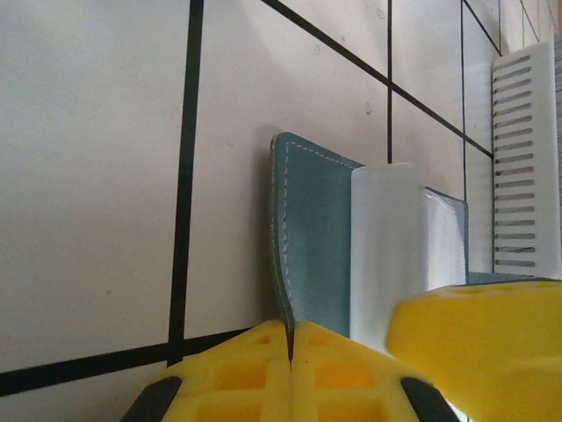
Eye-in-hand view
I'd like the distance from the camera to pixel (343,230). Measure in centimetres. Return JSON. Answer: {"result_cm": 11.6}
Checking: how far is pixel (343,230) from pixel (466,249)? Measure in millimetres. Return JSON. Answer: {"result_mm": 136}
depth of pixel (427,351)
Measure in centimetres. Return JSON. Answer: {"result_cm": 9.5}
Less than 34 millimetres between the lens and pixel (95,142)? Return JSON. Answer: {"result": false}
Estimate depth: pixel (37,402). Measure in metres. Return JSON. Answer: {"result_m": 0.061}
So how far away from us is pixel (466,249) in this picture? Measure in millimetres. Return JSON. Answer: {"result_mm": 212}
